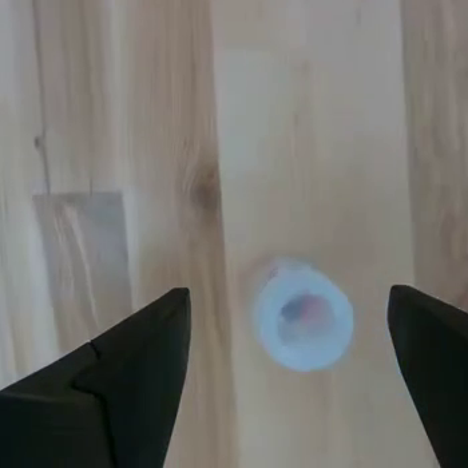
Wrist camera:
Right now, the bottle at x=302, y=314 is 9.4 centimetres from the gripper tips.
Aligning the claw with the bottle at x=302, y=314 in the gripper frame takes 1.4 centimetres right and 4.9 centimetres down.
